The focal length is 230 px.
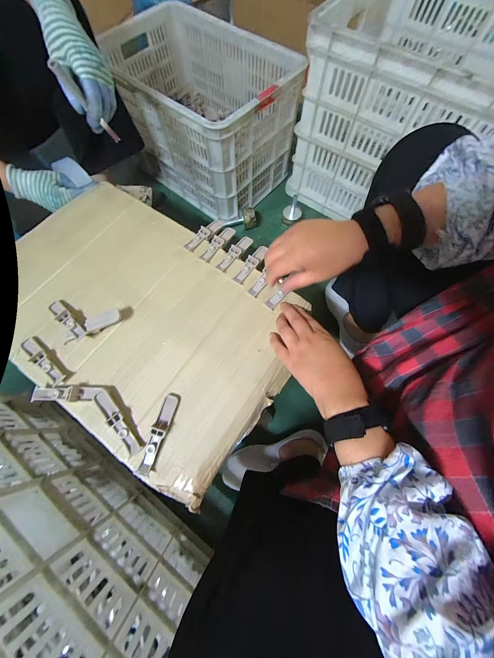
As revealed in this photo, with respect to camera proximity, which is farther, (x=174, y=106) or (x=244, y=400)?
(x=174, y=106)

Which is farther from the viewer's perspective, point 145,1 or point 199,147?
point 145,1

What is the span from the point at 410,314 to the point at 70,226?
2.036 ft

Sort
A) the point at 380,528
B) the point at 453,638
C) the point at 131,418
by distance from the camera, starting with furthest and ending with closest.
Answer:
the point at 131,418 → the point at 380,528 → the point at 453,638

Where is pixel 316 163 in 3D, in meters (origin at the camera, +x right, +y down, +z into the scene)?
(0.210, -0.500, 0.693)

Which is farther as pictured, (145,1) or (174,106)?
(145,1)

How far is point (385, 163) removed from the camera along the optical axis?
1.171 feet

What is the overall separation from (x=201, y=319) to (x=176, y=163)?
0.625 m

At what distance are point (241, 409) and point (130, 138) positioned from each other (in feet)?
2.522

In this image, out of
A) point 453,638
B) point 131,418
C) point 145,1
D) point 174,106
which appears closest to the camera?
point 453,638

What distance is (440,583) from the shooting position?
6.19 inches

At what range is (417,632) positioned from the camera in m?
0.149

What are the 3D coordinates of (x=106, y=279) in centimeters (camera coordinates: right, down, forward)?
(-24.8, -8.7, 40.8)

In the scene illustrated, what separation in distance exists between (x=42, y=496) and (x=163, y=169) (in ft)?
3.011

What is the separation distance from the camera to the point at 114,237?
44.0 cm

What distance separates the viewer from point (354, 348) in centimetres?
58.5

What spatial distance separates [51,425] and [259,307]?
21.73 inches

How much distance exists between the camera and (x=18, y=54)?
0.459 metres

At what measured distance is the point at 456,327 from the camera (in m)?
0.316

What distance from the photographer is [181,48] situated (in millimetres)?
772

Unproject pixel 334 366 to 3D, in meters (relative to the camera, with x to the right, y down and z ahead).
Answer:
(0.106, 0.045, 0.280)

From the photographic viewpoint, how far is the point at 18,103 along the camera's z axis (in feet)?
1.729

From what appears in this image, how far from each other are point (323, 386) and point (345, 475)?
8.7 cm
